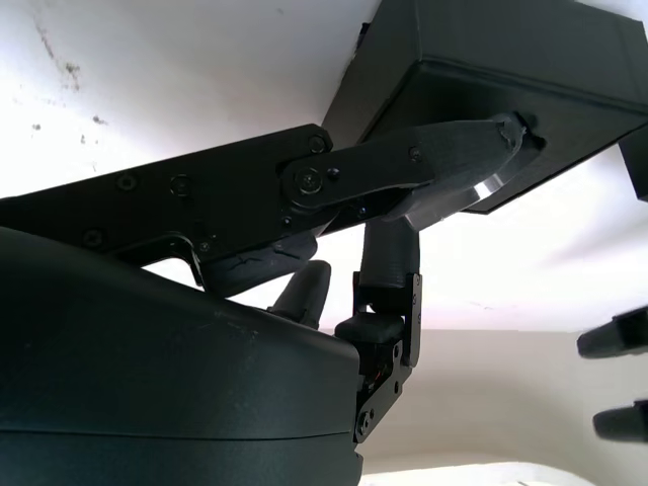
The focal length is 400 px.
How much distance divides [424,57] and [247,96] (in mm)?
75

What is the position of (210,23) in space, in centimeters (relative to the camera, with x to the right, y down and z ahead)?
(-3.9, -6.9, 12.4)

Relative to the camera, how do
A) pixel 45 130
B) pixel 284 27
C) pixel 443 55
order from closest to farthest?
pixel 443 55 → pixel 284 27 → pixel 45 130

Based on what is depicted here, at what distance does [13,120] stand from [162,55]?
0.078 m

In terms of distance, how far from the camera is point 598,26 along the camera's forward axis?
0.395 feet

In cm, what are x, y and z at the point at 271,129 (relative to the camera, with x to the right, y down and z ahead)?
(-2.5, -4.7, 16.4)

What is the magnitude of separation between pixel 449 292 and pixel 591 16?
267mm

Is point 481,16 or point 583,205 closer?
point 481,16

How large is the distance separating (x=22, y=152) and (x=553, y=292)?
1.288 feet

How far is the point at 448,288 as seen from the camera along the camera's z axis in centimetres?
34.9

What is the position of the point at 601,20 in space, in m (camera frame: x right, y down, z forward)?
(0.083, -0.069, 0.121)

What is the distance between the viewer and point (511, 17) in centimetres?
11.0

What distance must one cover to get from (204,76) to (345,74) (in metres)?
0.051

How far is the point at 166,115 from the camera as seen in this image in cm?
15.7

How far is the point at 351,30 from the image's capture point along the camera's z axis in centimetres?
12.7

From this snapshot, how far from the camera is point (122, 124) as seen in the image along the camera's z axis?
161mm

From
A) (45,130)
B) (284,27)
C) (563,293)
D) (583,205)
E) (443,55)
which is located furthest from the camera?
(563,293)

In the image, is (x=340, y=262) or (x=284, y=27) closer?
(x=284, y=27)

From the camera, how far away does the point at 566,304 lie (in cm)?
38.8

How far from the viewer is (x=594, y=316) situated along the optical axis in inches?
16.90

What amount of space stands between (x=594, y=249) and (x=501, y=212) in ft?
0.326

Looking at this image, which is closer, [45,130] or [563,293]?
[45,130]

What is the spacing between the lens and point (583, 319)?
0.438m
